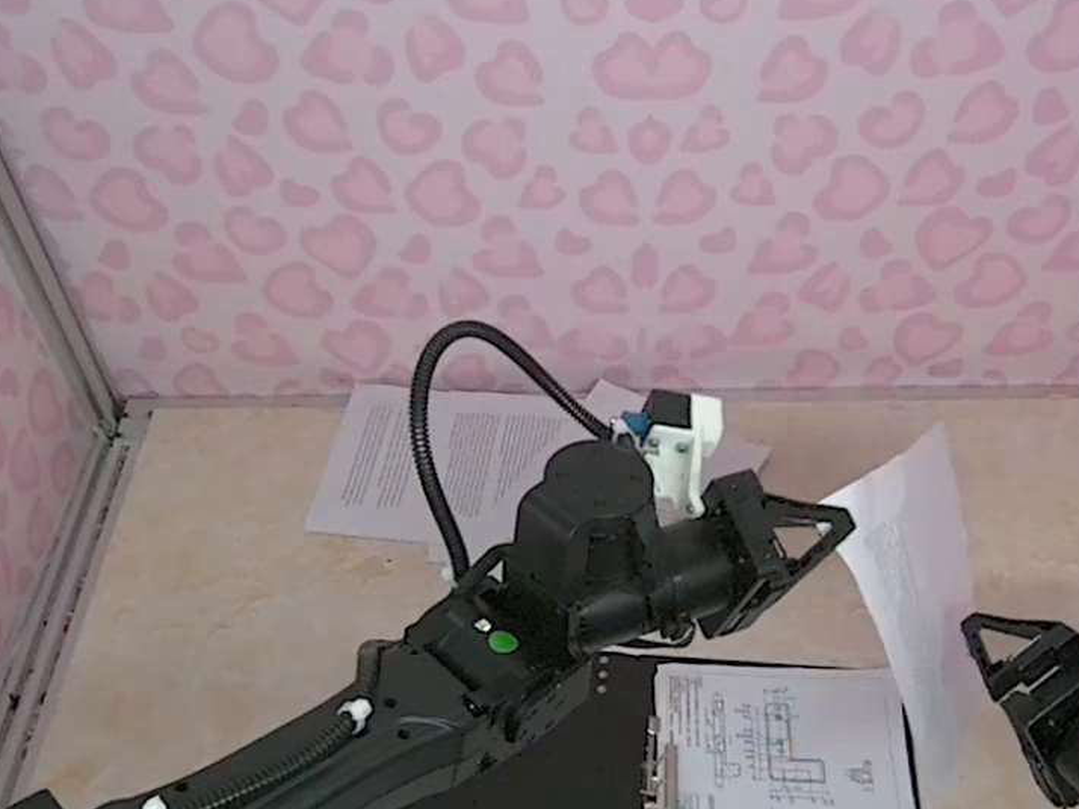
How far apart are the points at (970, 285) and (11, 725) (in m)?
1.021
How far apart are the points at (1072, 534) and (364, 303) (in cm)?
75.2
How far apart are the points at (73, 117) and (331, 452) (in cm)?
39.4
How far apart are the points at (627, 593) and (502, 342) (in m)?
0.171
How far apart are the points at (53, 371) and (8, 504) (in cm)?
16.4
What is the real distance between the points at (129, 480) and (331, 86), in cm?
47.0
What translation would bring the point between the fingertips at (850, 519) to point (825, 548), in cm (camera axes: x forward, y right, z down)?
-2.3, -2.0, 1.7
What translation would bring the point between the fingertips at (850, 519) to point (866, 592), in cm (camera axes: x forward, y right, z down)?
-0.6, 0.9, 4.5
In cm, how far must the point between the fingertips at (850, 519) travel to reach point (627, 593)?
16.7
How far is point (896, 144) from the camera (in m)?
1.040
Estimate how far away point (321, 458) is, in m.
1.188
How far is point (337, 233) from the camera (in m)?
1.113
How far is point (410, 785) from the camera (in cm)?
54.3
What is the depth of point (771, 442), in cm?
117.9
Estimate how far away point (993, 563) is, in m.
1.097
